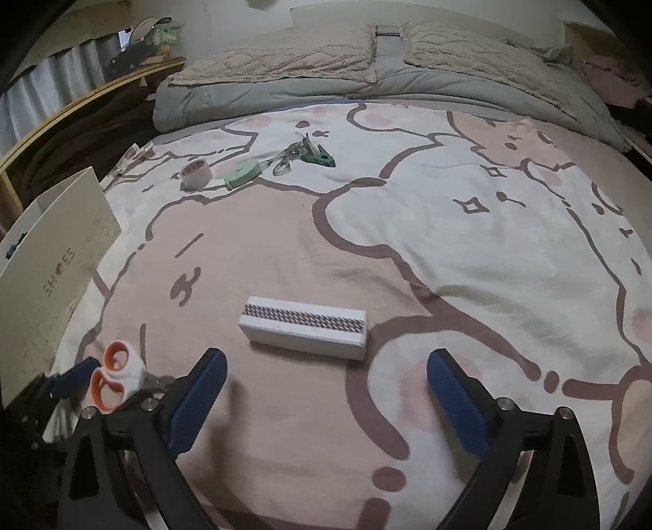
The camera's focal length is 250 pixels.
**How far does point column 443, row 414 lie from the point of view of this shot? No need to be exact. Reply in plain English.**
Point column 443, row 414 has a depth from the camera of 10 centimeters.

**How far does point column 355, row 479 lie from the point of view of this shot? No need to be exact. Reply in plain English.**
Point column 355, row 479 has a depth from the camera of 8 centimeters.

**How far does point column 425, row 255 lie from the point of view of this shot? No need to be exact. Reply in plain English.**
Point column 425, row 255 has a depth from the camera of 16 centimeters.

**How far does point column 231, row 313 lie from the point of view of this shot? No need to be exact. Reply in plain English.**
Point column 231, row 313 has a depth from the camera of 15 centimeters.

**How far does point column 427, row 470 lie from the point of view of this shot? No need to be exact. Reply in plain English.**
Point column 427, row 470 has a depth from the camera of 8 centimeters.

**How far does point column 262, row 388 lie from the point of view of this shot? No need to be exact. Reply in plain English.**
Point column 262, row 388 has a depth from the camera of 12 centimeters.

